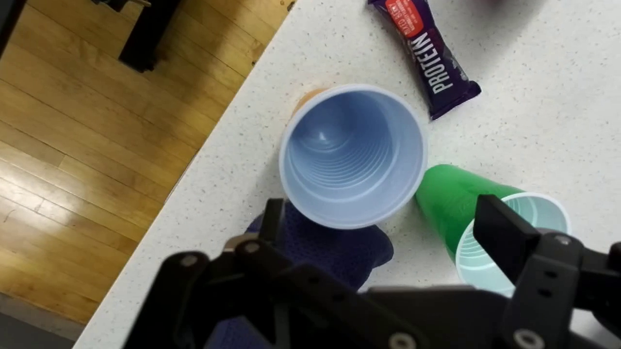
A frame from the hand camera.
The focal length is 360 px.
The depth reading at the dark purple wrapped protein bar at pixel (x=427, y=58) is 11.7 inches.
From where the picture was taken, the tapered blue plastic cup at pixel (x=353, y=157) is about 12.1 inches away.
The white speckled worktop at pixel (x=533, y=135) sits 14.6 inches from the camera.
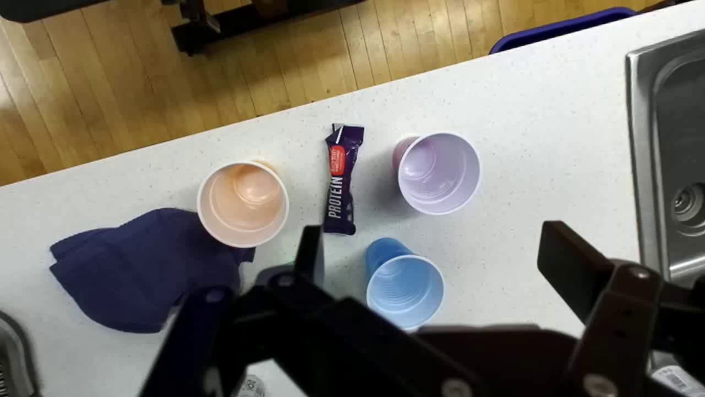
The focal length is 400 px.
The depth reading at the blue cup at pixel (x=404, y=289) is 20.5 inches.
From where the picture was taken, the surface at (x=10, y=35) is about 49.0 inches away.
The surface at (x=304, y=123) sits 20.3 inches from the camera.
